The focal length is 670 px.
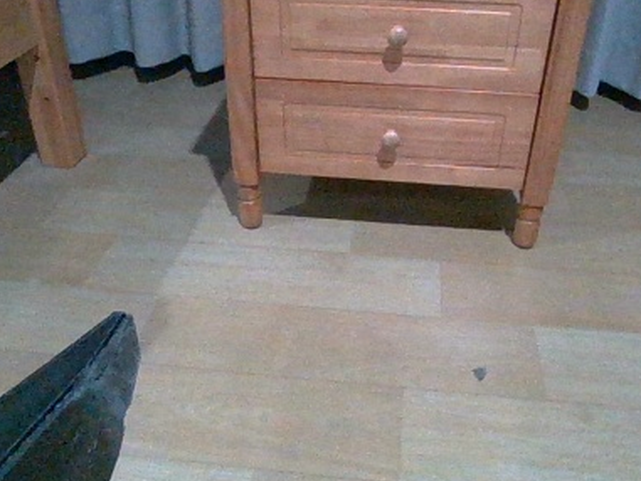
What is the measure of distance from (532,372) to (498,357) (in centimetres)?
4.2

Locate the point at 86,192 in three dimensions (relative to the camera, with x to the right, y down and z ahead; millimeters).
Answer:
(-380, -79, 1103)

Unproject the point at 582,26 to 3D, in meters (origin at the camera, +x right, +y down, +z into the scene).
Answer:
(0.308, -0.252, 0.763)

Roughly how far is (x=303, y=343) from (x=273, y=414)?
0.368 ft

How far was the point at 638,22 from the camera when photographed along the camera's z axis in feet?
4.008

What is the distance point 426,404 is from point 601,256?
1.308 feet

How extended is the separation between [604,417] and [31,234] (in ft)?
2.660

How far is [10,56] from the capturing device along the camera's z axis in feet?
3.107

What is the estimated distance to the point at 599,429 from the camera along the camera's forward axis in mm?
707

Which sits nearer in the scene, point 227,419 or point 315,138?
point 227,419

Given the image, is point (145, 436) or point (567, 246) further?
point (567, 246)

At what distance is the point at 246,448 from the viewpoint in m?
0.694

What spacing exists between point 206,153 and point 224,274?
36.0 cm

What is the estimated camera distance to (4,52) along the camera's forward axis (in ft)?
3.047

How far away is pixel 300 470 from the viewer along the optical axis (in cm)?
67.3

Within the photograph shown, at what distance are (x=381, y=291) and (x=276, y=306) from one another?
0.462ft

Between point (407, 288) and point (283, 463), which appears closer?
point (283, 463)

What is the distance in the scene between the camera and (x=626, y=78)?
1.292 m

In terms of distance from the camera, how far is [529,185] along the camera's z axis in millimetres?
890

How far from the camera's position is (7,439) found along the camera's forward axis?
0.075 meters

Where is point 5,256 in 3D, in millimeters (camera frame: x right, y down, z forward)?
(-443, 22, 962)
